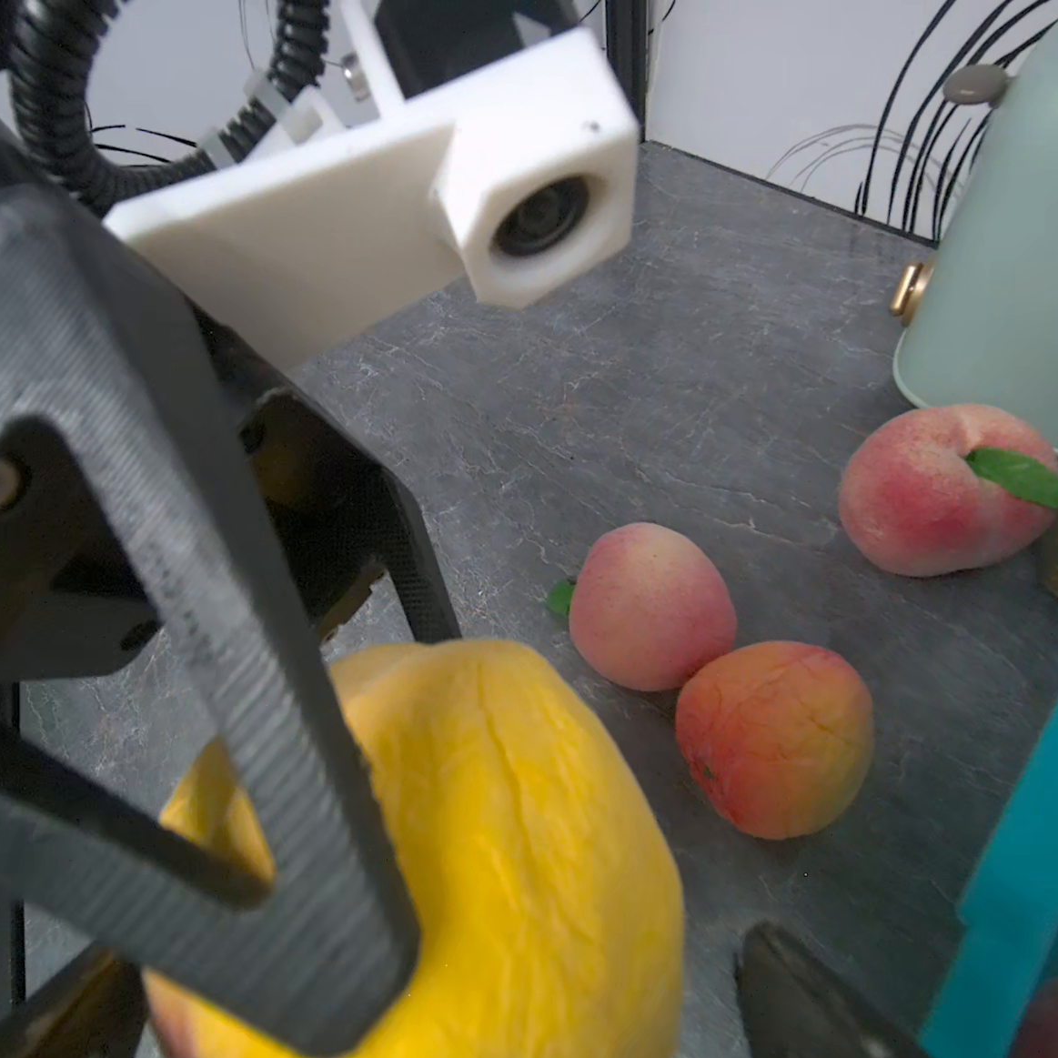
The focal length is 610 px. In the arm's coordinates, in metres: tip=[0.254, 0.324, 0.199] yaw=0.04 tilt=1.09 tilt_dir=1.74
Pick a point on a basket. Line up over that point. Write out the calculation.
Basket: at (1047, 896)
Where the gripper would land: (448, 890)
Error right in the image ≈ 0.127 m
Error up in the image ≈ 0.007 m
Image right, in the arm's axes = (cos(yaw), sin(yaw)) = (cos(0.04), sin(0.04)) = (0.999, 0.040)
Image up, in the arm's axes = (-sin(yaw), cos(yaw)) = (-0.040, 0.999)
Move = error right × image right + error up × image up = 0.127 × (0.999, 0.040) + 0.007 × (-0.040, 0.999) = (0.127, 0.012) m
Goal = tip + move = (0.254, 0.324) + (0.127, 0.012) = (0.381, 0.336) m
Distance to move = √(0.127² + 0.012²) = 0.128 m
Lined up before the move (within 0.02 m)? 0.128 ≥ 0.02, so no
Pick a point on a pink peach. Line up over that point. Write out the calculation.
Pink peach: at (653, 611)
Where the gripper would land: (448, 890)
Error right in the image ≈ 0.057 m
Error up in the image ≈ 0.115 m
Image right, in the arm's axes = (cos(yaw), sin(yaw)) = (cos(0.04), sin(0.04)) = (0.999, 0.040)
Image up, in the arm's axes = (-sin(yaw), cos(yaw)) = (-0.040, 0.999)
Move = error right × image right + error up × image up = 0.057 × (0.999, 0.040) + 0.115 × (-0.040, 0.999) = (0.052, 0.117) m
Goal = tip + move = (0.254, 0.324) + (0.052, 0.117) = (0.306, 0.441) m
Distance to move = √(0.052² + 0.117²) = 0.128 m
Lined up before the move (within 0.02 m)? 0.128 ≥ 0.02, so no
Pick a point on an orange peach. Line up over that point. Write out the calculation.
Orange peach: at (774, 714)
Where the gripper would land: (448, 890)
Error right in the image ≈ 0.091 m
Error up in the image ≈ 0.068 m
Image right, in the arm's axes = (cos(yaw), sin(yaw)) = (cos(0.04), sin(0.04)) = (0.999, 0.040)
Image up, in the arm's axes = (-sin(yaw), cos(yaw)) = (-0.040, 0.999)
Move = error right × image right + error up × image up = 0.091 × (0.999, 0.040) + 0.068 × (-0.040, 0.999) = (0.088, 0.072) m
Goal = tip + move = (0.254, 0.324) + (0.088, 0.072) = (0.342, 0.396) m
Distance to move = √(0.088² + 0.072²) = 0.114 m
Lined up before the move (within 0.02 m)? 0.114 ≥ 0.02, so no
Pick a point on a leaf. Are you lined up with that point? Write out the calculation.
Leaf: at (1017, 471)
Where the gripper would land: (448, 890)
Error right in the image ≈ 0.213 m
Error up in the image ≈ 0.159 m
Image right, in the arm's axes = (cos(yaw), sin(yaw)) = (cos(0.04), sin(0.04)) = (0.999, 0.040)
Image up, in the arm's axes = (-sin(yaw), cos(yaw)) = (-0.040, 0.999)
Move = error right × image right + error up × image up = 0.213 × (0.999, 0.040) + 0.159 × (-0.040, 0.999) = (0.206, 0.167) m
Goal = tip + move = (0.254, 0.324) + (0.206, 0.167) = (0.460, 0.491) m
Distance to move = √(0.206² + 0.167²) = 0.265 m
Lined up (within 0.02 m)? 0.265 ≥ 0.02, so no
